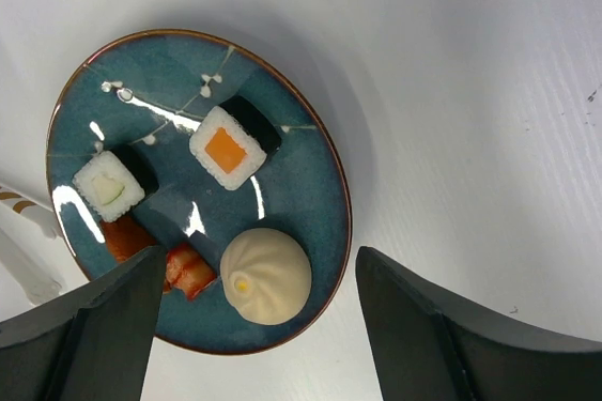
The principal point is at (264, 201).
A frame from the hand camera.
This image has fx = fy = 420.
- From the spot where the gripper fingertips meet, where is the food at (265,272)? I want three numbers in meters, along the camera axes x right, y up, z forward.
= [0.003, -0.020, 0.086]
